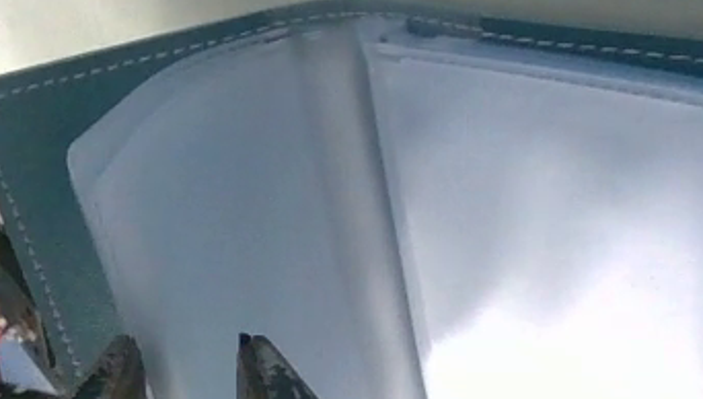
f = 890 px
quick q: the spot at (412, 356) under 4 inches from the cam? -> no
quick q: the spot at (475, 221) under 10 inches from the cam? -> yes
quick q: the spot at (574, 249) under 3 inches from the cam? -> no
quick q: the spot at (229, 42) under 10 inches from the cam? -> yes
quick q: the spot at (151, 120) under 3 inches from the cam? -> no
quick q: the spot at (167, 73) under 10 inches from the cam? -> yes
